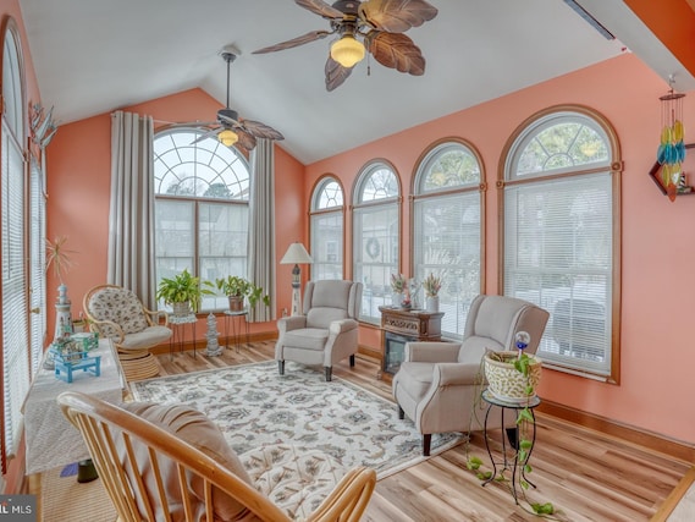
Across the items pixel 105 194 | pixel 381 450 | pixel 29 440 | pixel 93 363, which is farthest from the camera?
pixel 105 194

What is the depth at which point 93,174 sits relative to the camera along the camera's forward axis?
508 cm

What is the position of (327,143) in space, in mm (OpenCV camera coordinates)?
(-286, -1704, 5833)

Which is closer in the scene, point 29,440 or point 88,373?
point 29,440

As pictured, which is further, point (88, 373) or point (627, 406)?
point (627, 406)

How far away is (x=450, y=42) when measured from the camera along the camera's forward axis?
11.6ft

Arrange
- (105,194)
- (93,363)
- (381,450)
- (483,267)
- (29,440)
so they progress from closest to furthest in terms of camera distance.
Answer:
(29,440)
(93,363)
(381,450)
(483,267)
(105,194)

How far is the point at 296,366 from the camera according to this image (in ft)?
16.3

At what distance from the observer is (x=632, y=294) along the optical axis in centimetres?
307

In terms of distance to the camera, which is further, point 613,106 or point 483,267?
point 483,267

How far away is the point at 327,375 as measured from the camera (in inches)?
171

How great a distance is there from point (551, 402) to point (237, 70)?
4.92 metres

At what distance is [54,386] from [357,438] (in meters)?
2.02

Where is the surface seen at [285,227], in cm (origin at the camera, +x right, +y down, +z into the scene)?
(-102, -54, 658)

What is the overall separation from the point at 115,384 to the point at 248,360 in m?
3.00

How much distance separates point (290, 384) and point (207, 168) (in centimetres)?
352

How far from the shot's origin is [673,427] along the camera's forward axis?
9.35ft

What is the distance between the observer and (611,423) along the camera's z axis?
313cm

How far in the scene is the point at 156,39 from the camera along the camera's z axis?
3618mm

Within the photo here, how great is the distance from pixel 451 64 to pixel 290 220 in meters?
3.65

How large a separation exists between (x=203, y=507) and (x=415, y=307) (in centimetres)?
363

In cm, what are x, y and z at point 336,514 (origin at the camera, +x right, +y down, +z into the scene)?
(-3, 70, 111)

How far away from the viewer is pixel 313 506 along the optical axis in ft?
4.77
